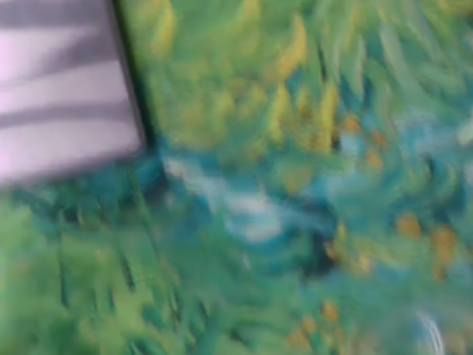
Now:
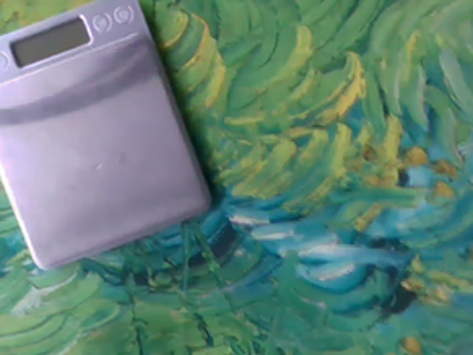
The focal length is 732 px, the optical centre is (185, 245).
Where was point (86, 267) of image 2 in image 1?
[19, 198]
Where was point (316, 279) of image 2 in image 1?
[242, 235]
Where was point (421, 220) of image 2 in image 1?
[350, 187]
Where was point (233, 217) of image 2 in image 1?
[168, 165]
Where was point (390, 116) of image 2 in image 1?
[328, 82]
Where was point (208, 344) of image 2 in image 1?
[130, 289]
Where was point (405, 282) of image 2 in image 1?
[328, 247]
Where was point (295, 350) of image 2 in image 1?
[215, 304]
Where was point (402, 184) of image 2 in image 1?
[334, 150]
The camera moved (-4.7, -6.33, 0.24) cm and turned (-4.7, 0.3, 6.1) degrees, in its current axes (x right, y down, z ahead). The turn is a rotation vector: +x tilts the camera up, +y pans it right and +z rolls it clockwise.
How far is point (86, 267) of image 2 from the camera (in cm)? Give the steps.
Same point in image 1: (19, 198)
Lens distortion: small
Without the rotation = (19, 198) rotated by (4.7, -0.3, -6.1) degrees = (6, 156)
Disparity in y = 156 - 267 = -111 px
Pixels from centre = 156 - 245 = -89 px
Depth = (focal length * move down - pixels from centre * move ahead) / disparity = (732 * (-6.33) - (-89) * 0.24) / (-111) = (-4633.56 - (-21.36)) / (-111) = -4612.2 / (-111) = 41.6 cm
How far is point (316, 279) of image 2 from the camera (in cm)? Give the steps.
Same point in image 1: (242, 235)
Lens distortion: small
Without the rotation = (242, 235) rotated by (4.7, -0.3, -6.1) degrees = (234, 169)
Disparity in y = 169 - 279 = -110 px
Pixels from centre = 169 - 245 = -76 px
Depth = (focal length * move down - pixels from centre * move ahead) / disparity = (732 * (-6.33) - (-76) * 0.24) / (-110) = (-4633.56 - (-18.24)) / (-110) = -4615.32 / (-110) = 42.0 cm
